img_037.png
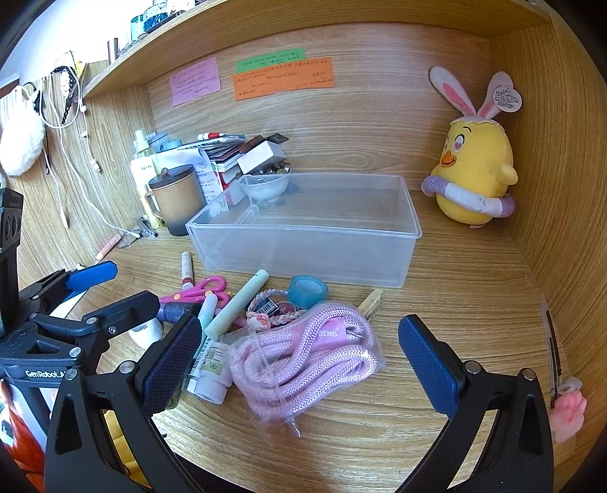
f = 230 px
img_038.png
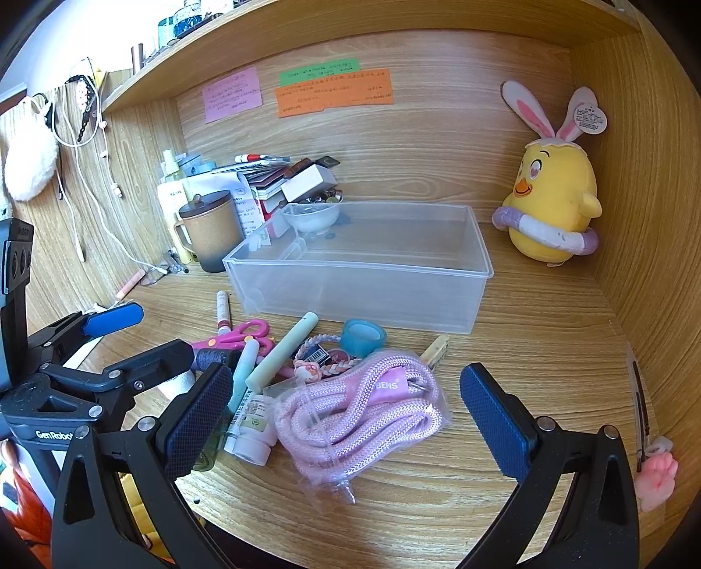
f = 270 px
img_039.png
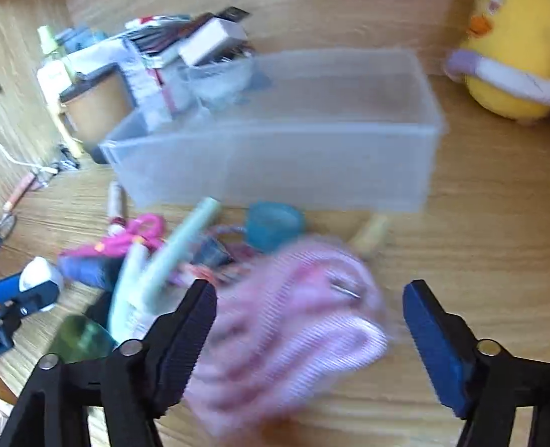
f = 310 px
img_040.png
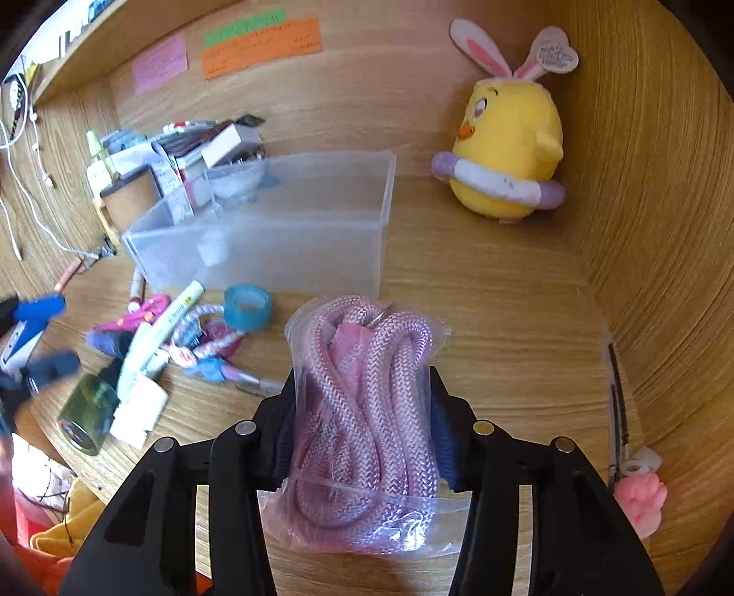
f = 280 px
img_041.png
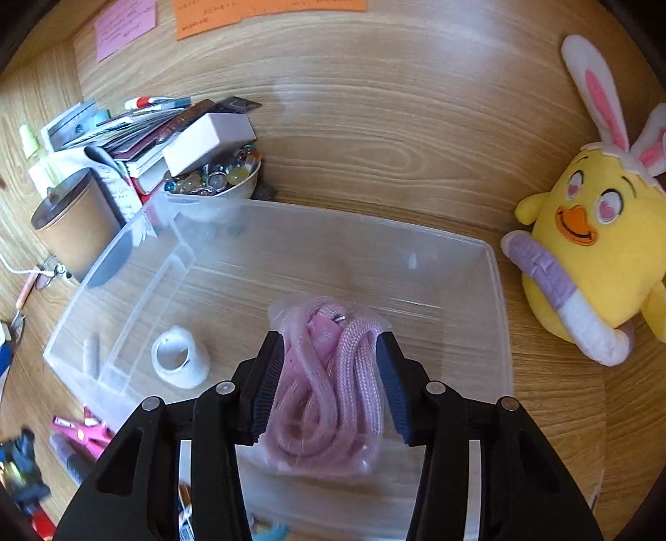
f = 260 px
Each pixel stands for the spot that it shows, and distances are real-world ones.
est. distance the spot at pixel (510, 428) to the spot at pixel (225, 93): 33.6 cm
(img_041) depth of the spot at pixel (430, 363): 16.7 cm
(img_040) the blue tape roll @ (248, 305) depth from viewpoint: 20.4 cm
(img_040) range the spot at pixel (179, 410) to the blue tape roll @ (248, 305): 9.7 cm
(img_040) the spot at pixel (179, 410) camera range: 16.3 cm
